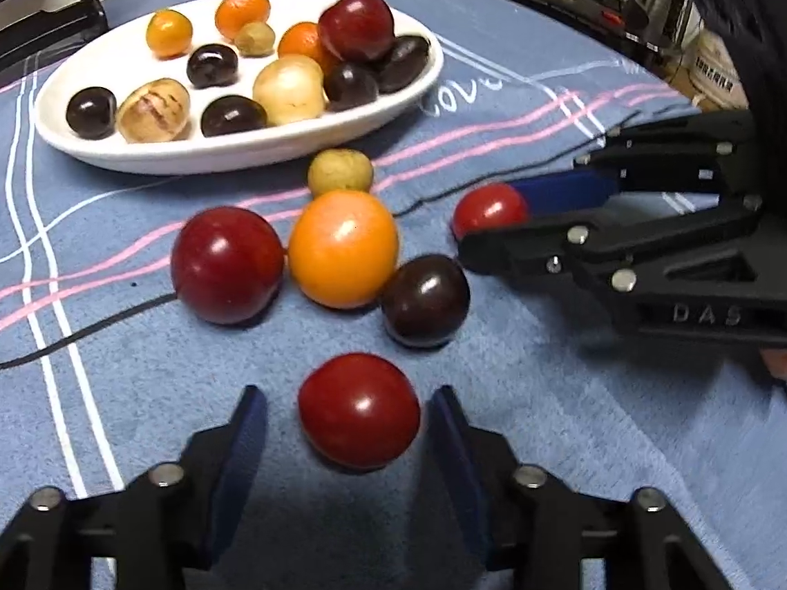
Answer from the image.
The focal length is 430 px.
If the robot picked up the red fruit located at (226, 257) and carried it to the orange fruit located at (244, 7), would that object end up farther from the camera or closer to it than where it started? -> Farther
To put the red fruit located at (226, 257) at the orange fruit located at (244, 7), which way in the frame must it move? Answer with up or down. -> Up
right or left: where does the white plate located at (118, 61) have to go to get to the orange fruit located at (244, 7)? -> Right
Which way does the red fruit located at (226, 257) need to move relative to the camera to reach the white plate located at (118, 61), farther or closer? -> Farther
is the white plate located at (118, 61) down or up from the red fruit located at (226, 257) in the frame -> Up
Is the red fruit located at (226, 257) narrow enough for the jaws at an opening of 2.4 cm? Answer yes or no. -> No
